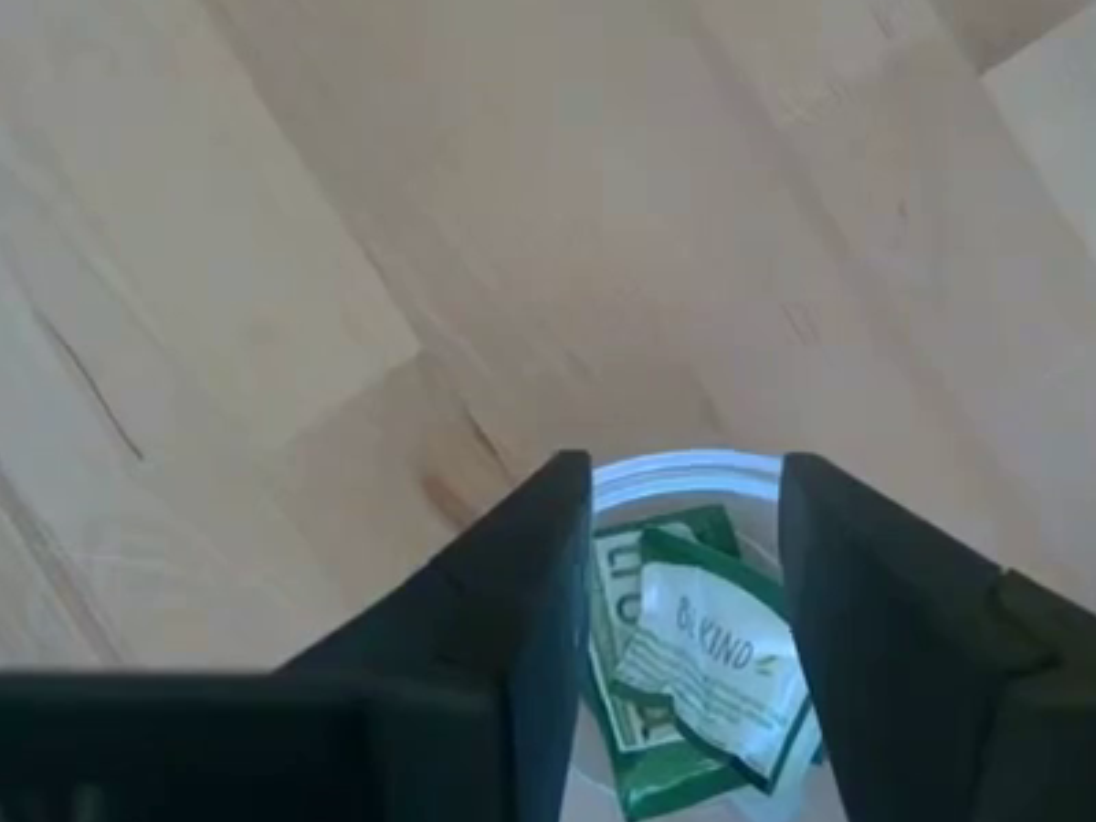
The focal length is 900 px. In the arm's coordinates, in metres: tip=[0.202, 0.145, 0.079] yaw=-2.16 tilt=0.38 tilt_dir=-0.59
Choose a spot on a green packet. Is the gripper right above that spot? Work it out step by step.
Green packet: pixel (672, 776)
Spot straight below the gripper: (646, 442)
Offset right in the picture ~ 0.004 m
Offset up in the picture ~ -0.064 m
Picture right, in the arm's axes = (cos(yaw), sin(yaw)) = (cos(-2.16), sin(-2.16)) = (-0.556, -0.831)
Picture up, in the arm's axes = (-sin(yaw), cos(yaw)) = (0.831, -0.556)
Move = offset right * picture right + offset up * picture up = 0.004 * (-0.556, -0.831) + (-0.064) * (0.831, -0.556) = (-0.055, 0.032) m
Goal = tip + move = (0.202, 0.145) + (-0.055, 0.032) = (0.147, 0.177) m
Length of the move = sqrt((-0.055)**2 + 0.032**2) = 0.064 m
Lined up (within 0.02 m)? 0.064 >= 0.02, so no
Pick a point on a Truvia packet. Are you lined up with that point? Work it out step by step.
Truvia packet: pixel (708, 656)
Spot straight below the gripper: (646, 442)
Offset right in the picture ~ 0.011 m
Offset up in the picture ~ -0.040 m
Picture right, in the arm's axes = (cos(yaw), sin(yaw)) = (cos(-2.16), sin(-2.16)) = (-0.556, -0.831)
Picture up, in the arm's axes = (-sin(yaw), cos(yaw)) = (0.831, -0.556)
Move = offset right * picture right + offset up * picture up = 0.011 * (-0.556, -0.831) + (-0.040) * (0.831, -0.556) = (-0.039, 0.013) m
Goal = tip + move = (0.202, 0.145) + (-0.039, 0.013) = (0.163, 0.158) m
Length of the move = sqrt((-0.039)**2 + 0.013**2) = 0.041 m
Lined up (within 0.02 m)? 0.041 >= 0.02, so no
